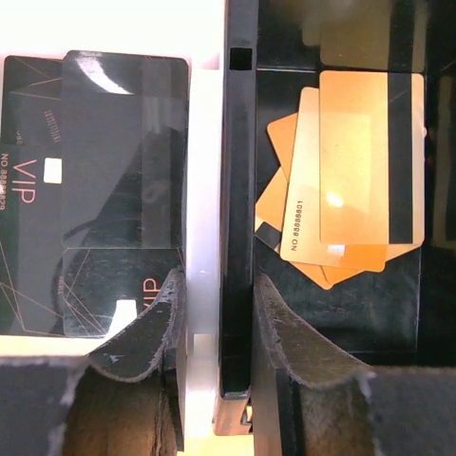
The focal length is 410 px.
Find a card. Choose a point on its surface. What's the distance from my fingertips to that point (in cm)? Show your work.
Where the fingertips would meet: pixel (224, 280), depth: about 14.9 cm
Card: pixel (123, 92), depth: about 21.6 cm
Ahead = object depth - fingertip depth = 21.6 - 14.9 = 6.7 cm
Right of the fingertips: about -5.3 cm
Down from the fingertips: about -9.1 cm
Total distance = sqrt(ahead^2 + right^2 + down^2) = sqrt(6.7^2 + (-5.3)^2 + (-9.1)^2) = 12.5 cm
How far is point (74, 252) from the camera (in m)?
0.218
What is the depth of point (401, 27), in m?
0.170
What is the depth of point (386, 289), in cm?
21.1
